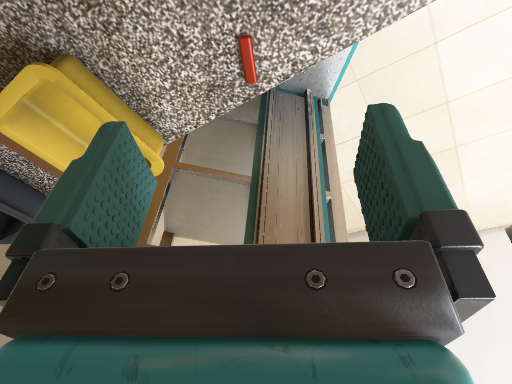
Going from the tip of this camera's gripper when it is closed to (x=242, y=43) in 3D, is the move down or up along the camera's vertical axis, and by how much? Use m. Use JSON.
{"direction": "up", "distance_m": 0.110}

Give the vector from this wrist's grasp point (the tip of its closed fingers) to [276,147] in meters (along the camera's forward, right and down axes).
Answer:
(0.812, 0.069, -0.122)

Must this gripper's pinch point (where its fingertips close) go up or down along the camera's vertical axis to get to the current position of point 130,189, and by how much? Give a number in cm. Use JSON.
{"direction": "down", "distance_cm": 1.8}

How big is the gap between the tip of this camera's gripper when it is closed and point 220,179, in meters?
0.710

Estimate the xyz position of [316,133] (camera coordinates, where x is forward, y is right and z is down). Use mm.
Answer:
(1024, 209, -202)

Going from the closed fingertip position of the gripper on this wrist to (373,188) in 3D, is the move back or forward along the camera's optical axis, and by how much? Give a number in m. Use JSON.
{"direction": "back", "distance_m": 0.025}

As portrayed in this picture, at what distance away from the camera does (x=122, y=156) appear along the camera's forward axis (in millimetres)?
116

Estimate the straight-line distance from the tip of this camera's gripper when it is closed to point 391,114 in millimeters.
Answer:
58

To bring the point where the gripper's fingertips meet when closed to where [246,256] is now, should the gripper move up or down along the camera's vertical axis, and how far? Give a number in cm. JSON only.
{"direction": "down", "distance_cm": 3.4}

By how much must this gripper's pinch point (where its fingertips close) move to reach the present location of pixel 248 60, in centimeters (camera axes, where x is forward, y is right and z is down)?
(13.9, -0.3, -10.0)

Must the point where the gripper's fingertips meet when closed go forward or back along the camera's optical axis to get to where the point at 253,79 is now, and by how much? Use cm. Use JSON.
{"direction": "forward", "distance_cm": 15.3}

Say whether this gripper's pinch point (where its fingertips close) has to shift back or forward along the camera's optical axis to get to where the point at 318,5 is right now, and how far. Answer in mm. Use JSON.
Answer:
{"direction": "forward", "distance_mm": 106}

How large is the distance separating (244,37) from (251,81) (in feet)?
0.133

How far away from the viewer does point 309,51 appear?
26.5cm

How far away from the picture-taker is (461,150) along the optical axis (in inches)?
59.56

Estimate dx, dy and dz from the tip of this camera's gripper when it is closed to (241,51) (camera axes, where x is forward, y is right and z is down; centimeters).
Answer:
(13.4, -0.9, -10.6)

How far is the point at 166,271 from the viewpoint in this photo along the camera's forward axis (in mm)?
67

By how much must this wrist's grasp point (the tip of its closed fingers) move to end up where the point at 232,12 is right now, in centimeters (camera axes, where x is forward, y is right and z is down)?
(11.5, -1.6, -12.9)
